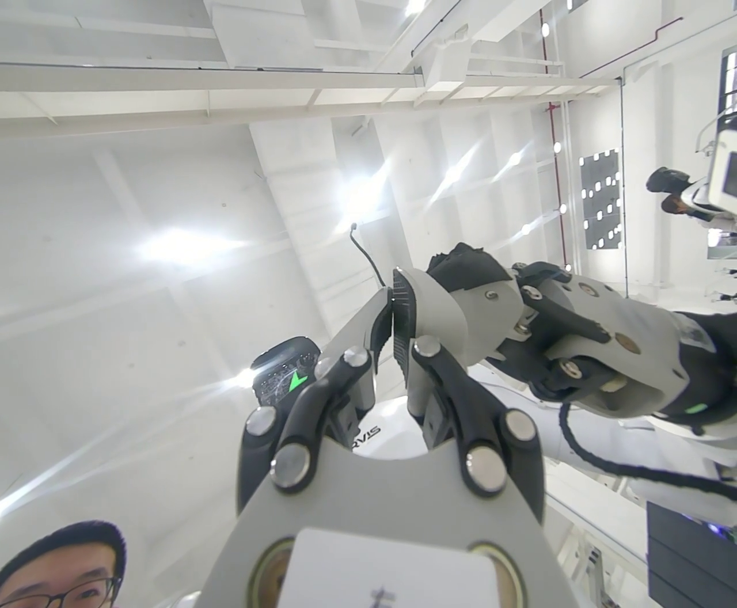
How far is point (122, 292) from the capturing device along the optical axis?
384.9cm

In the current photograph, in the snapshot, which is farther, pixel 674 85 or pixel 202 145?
pixel 674 85

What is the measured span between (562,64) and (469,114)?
2.608 m

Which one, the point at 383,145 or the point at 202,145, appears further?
the point at 383,145

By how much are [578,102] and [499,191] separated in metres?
3.035

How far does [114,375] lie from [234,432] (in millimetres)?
2130

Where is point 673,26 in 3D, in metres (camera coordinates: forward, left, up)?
(4.700, -5.279, 4.826)

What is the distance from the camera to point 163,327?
4156 mm

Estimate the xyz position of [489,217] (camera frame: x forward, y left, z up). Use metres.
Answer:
(6.649, -2.558, 1.731)

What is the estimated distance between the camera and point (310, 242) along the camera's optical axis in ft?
17.196

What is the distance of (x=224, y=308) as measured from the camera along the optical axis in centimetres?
459.5

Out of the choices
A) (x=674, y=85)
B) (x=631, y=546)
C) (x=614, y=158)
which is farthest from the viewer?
(x=614, y=158)

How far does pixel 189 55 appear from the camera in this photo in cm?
367.1

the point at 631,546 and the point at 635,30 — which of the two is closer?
the point at 631,546

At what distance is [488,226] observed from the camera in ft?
21.829

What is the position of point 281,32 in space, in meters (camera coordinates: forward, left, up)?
(4.181, 1.781, 4.102)

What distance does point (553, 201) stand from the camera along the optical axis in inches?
287.30

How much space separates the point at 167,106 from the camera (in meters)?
3.411

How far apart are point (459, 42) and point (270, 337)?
651.8cm

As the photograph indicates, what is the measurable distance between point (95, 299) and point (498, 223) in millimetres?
7930

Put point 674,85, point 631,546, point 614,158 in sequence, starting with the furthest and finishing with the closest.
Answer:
point 614,158 → point 674,85 → point 631,546

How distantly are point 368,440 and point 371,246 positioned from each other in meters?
5.592

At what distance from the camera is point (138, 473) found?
4220 mm
